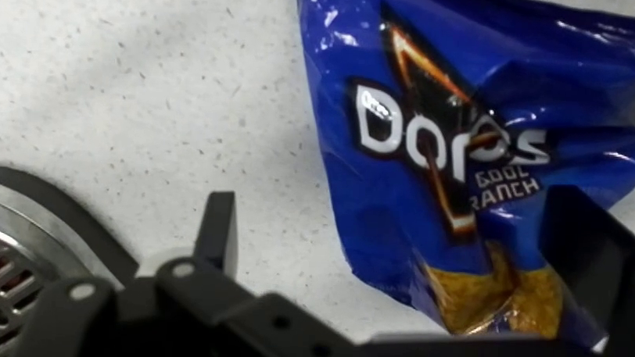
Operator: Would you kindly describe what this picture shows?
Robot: A blue bag of Doritos Cool Ranch chips lies on a whitish speckled surface, with a round slotted metal object at the lower left and a black gripper along the bottom edge.
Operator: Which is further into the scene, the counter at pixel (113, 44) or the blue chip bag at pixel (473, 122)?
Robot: counter
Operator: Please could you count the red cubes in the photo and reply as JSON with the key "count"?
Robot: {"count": 0}
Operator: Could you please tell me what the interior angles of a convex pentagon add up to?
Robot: They add up to 540 degrees.
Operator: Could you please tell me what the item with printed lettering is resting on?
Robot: A pale speckled surface
